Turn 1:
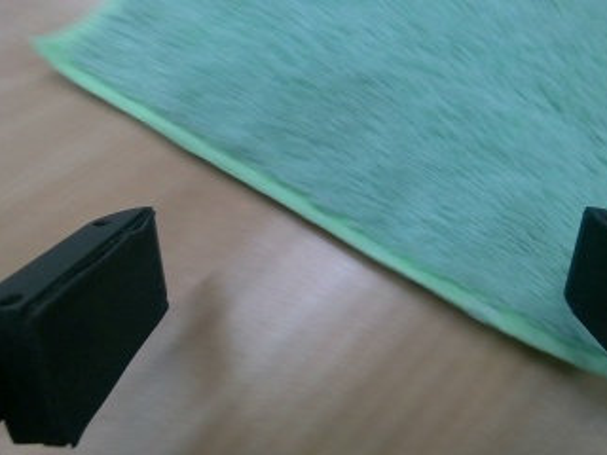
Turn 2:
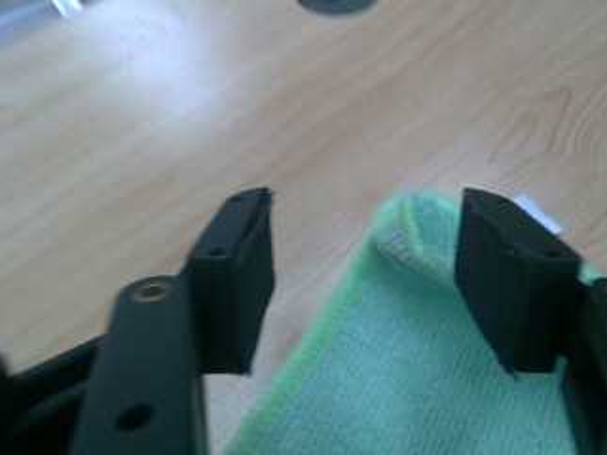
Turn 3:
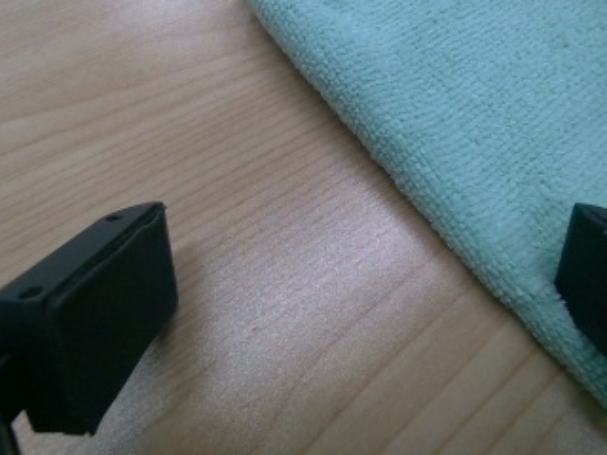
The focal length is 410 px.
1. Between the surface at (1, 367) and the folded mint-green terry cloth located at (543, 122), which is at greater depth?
folded mint-green terry cloth located at (543, 122)
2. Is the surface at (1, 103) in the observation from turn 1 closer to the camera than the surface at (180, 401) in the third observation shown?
No.
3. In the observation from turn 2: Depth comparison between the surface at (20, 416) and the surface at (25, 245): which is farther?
surface at (25, 245)
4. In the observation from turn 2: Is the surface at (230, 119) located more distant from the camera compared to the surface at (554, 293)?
Yes.
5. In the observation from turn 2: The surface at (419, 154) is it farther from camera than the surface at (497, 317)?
Yes.
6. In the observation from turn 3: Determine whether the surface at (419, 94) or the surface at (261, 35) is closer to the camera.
surface at (419, 94)
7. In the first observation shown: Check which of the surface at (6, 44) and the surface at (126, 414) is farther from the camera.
surface at (6, 44)
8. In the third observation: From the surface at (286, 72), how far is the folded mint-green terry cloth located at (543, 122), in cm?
7.3
